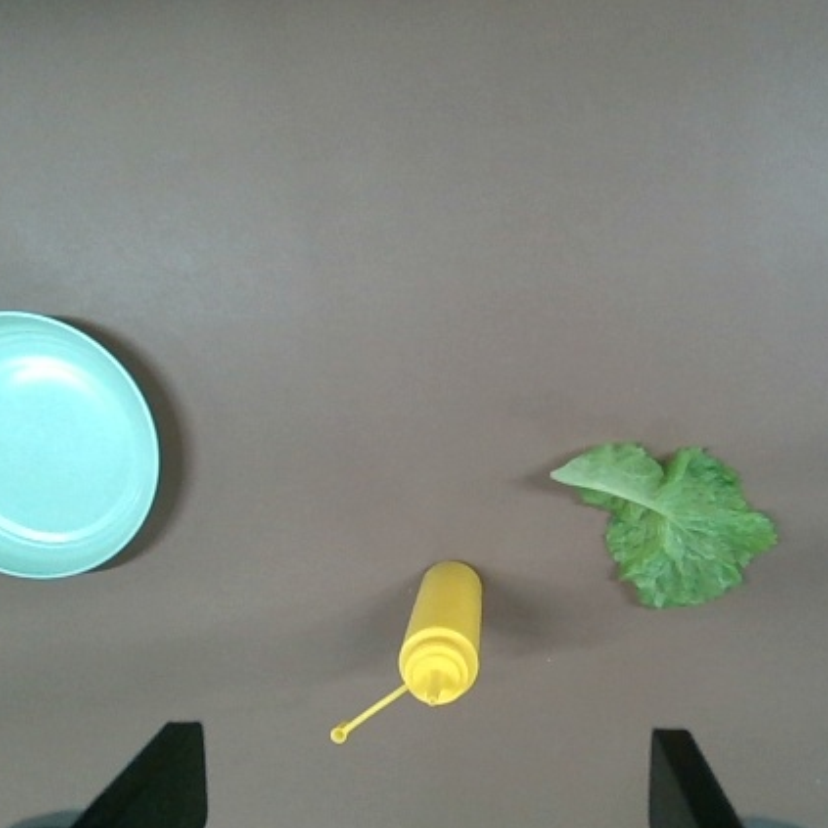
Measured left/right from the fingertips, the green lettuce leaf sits 15.9 centimetres right.
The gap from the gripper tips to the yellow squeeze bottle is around 27.8 centimetres.
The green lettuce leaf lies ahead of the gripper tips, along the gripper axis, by 38.6 centimetres.
